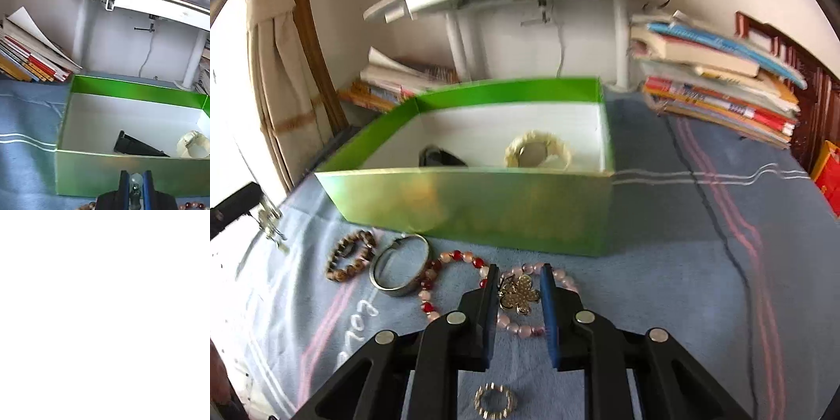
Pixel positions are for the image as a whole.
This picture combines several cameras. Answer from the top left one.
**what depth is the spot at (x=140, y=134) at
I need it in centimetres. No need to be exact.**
37

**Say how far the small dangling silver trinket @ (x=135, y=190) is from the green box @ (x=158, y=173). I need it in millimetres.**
113

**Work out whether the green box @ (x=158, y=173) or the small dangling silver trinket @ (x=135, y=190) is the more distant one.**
green box

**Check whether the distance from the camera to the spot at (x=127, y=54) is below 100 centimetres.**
Yes

